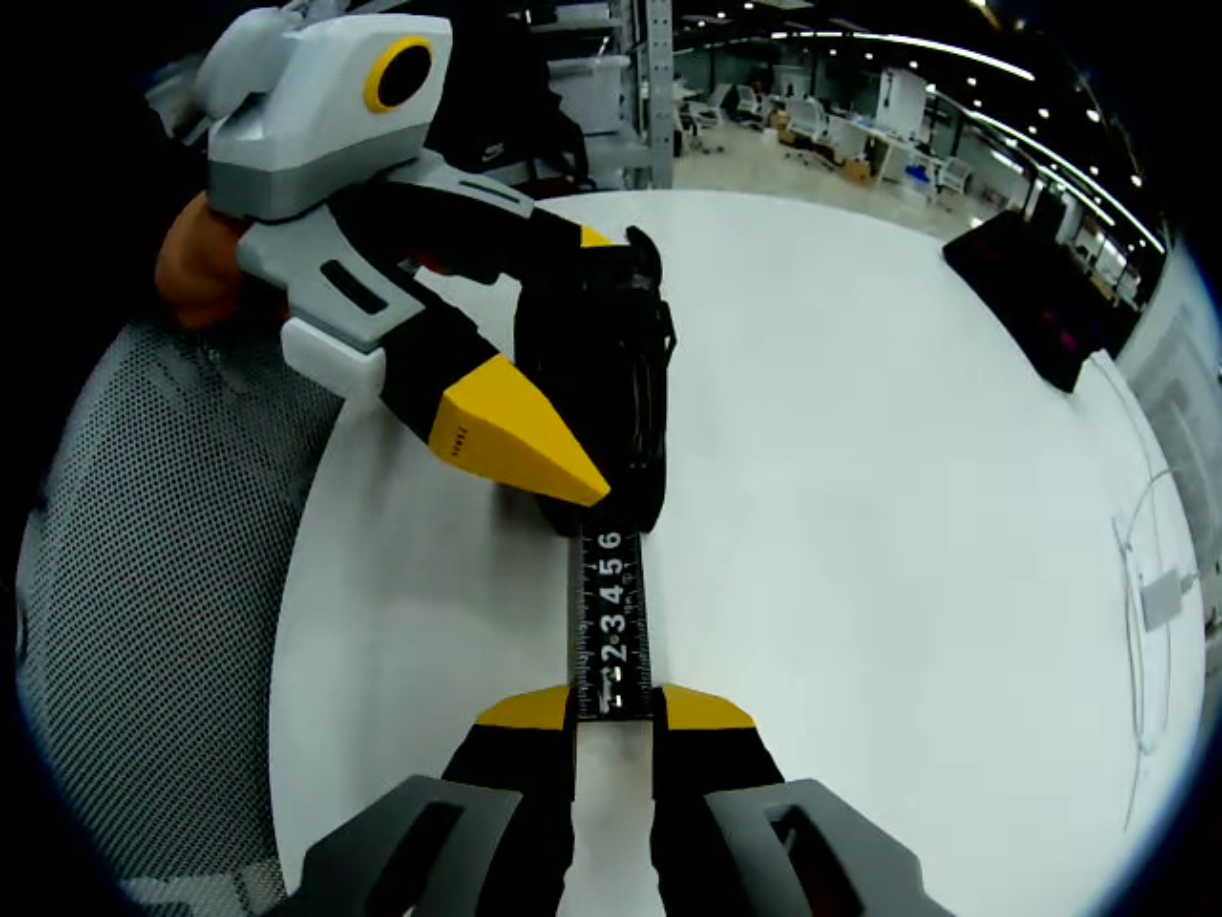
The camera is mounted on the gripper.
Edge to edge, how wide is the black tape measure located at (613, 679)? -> That'd be about 0.023 meters.
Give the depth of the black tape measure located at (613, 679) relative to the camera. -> Roughly 0.108 meters.
